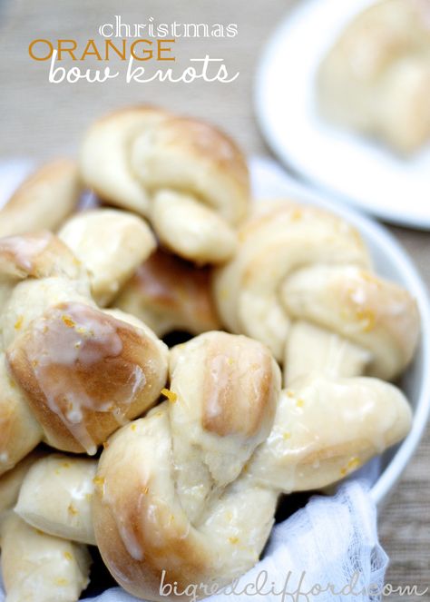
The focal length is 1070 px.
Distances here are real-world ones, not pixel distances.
the spot at column 393, row 351 → the spot at column 257, row 422 length - 3 inches
real distance the braided bread knot located at column 316, row 296 to the spot at column 149, row 466 - 4 inches
less depth (the braided bread knot located at column 316, row 296 vs the spot at column 149, row 466) - the spot at column 149, row 466
lens-to-spot at column 393, row 351 distance - 16 inches
the spot at column 257, row 422 range from camera - 14 inches
the spot at column 82, row 332 z distance from camera - 14 inches
